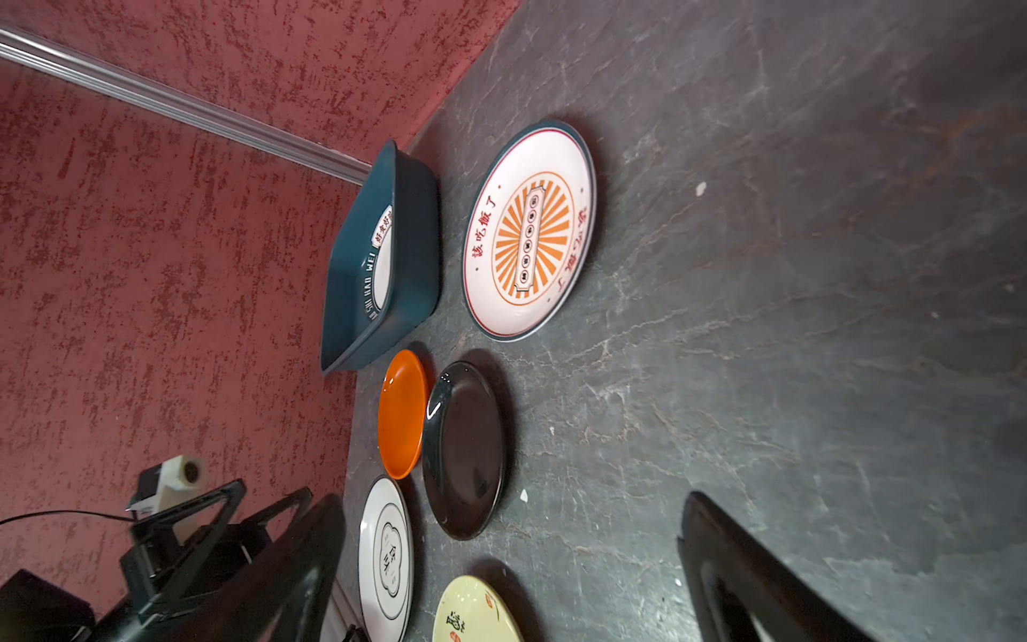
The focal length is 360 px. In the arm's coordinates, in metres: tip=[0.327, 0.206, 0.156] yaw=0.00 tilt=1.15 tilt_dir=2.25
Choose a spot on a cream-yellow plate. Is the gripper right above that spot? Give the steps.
Cream-yellow plate: at (472, 616)
Going straight down, the gripper lands at: (741, 480)
Offset right in the picture ≈ -0.234 m
Offset up in the picture ≈ -0.117 m
Picture right, in the arm's axes = (cos(yaw), sin(yaw)) = (cos(0.00), sin(0.00)) = (1.000, 0.000)
Picture up, in the arm's axes = (-sin(yaw), cos(yaw)) = (0.000, 1.000)
Move = offset right * picture right + offset up * picture up = -0.234 * (1.000, 0.000) + (-0.117) * (0.000, 1.000) = (-0.234, -0.117) m
New position = tip + move = (0.327, 0.206) + (-0.234, -0.117) = (0.093, 0.089) m
Length of the move = sqrt((-0.234)^2 + (-0.117)^2) = 0.262 m
Lined up (within 0.02 m)? 0.262 >= 0.02, so no
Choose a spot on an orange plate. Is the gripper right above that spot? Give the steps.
Orange plate: at (404, 386)
Going straight down, the gripper lands at: (741, 480)
Offset right in the picture ≈ -0.393 m
Offset up in the picture ≈ 0.084 m
Picture right, in the arm's axes = (cos(yaw), sin(yaw)) = (cos(0.00), sin(0.00)) = (1.000, 0.000)
Picture up, in the arm's axes = (-sin(yaw), cos(yaw)) = (0.000, 1.000)
Move = offset right * picture right + offset up * picture up = -0.393 * (1.000, 0.000) + 0.084 * (0.000, 1.000) = (-0.393, 0.084) m
New position = tip + move = (0.327, 0.206) + (-0.393, 0.084) = (-0.066, 0.290) m
Length of the move = sqrt((-0.393)^2 + 0.084^2) = 0.402 m
Lined up (within 0.02 m)? 0.402 >= 0.02, so no
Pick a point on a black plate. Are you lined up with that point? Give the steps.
Black plate: at (465, 449)
Going straight down, the gripper lands at: (741, 480)
Offset right in the picture ≈ -0.246 m
Offset up in the picture ≈ 0.011 m
Picture right, in the arm's axes = (cos(yaw), sin(yaw)) = (cos(0.00), sin(0.00)) = (1.000, 0.000)
Picture up, in the arm's axes = (-sin(yaw), cos(yaw)) = (0.000, 1.000)
Move = offset right * picture right + offset up * picture up = -0.246 * (1.000, 0.000) + 0.011 * (0.000, 1.000) = (-0.246, 0.011) m
New position = tip + move = (0.327, 0.206) + (-0.246, 0.011) = (0.081, 0.217) m
Length of the move = sqrt((-0.246)^2 + 0.011^2) = 0.246 m
Lined up (within 0.02 m)? 0.246 >= 0.02, so no
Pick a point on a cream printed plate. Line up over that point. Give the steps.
Cream printed plate: at (533, 217)
Going straight down, the gripper lands at: (741, 480)
Offset right in the picture ≈ -0.129 m
Offset up in the picture ≈ 0.196 m
Picture right, in the arm's axes = (cos(yaw), sin(yaw)) = (cos(0.00), sin(0.00)) = (1.000, 0.000)
Picture up, in the arm's axes = (-sin(yaw), cos(yaw)) = (0.000, 1.000)
Move = offset right * picture right + offset up * picture up = -0.129 * (1.000, 0.000) + 0.196 * (0.000, 1.000) = (-0.129, 0.196) m
New position = tip + move = (0.327, 0.206) + (-0.129, 0.196) = (0.198, 0.402) m
Length of the move = sqrt((-0.129)^2 + 0.196^2) = 0.235 m
Lined up to begin with (within 0.02 m)? 0.235 >= 0.02, so no
